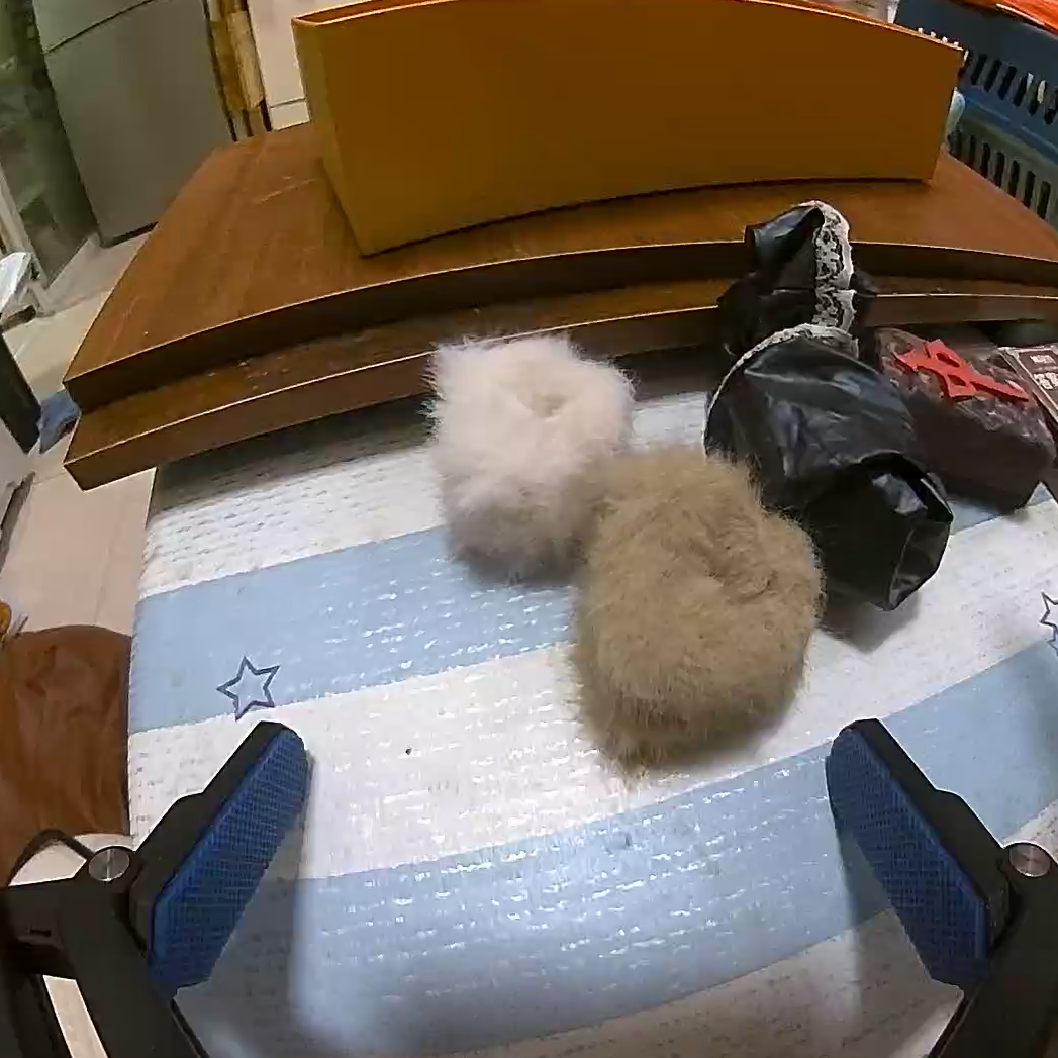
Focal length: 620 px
Which of the two gets the larger horizontal pixel coordinate, the tan fur ball at column 699, row 592 or the paler fur ball at column 531, row 419? Answer in JSON.
Answer: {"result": "the tan fur ball"}
Would pushing the paler fur ball at column 531, row 419 to the right, as seen from the camera, move it toward the tan fur ball at column 699, row 592? Answer in JSON.
Answer: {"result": "yes"}
